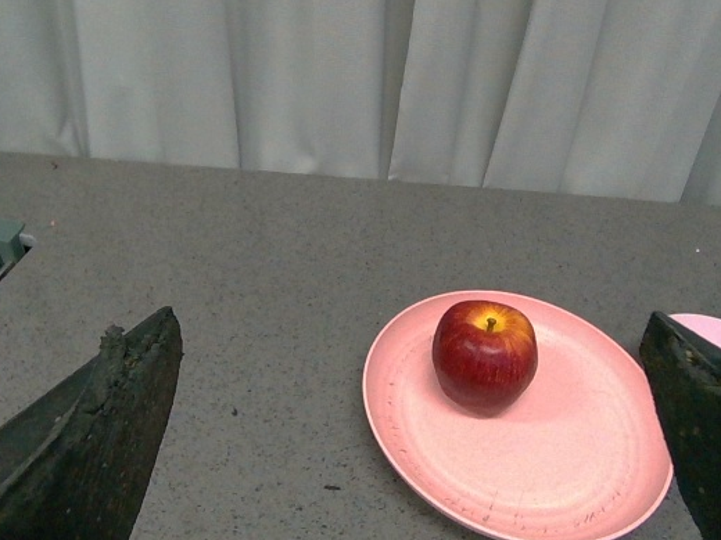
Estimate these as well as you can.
For the tool to point directly at the apple, does it move up or down in the camera picture? Format: JSON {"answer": "down"}
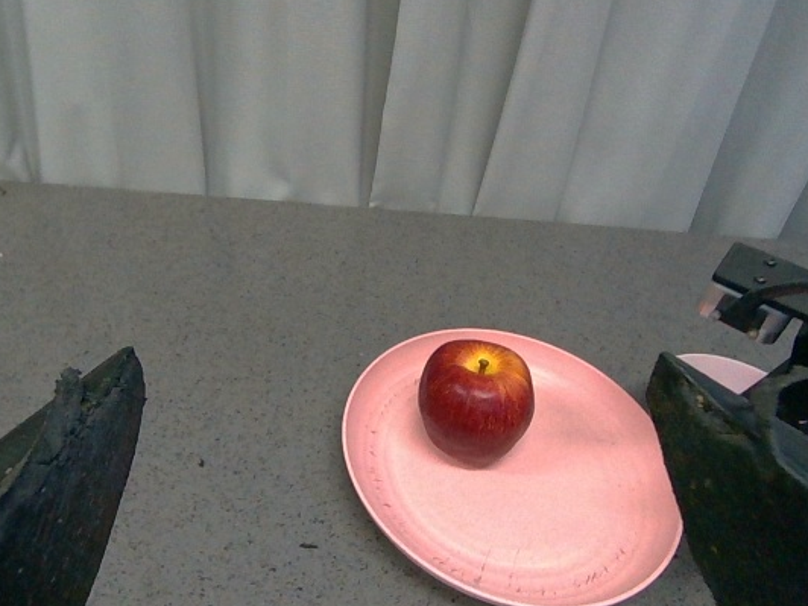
For the tool to point directly at the apple, does it move up or down in the camera picture? Format: JSON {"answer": "down"}
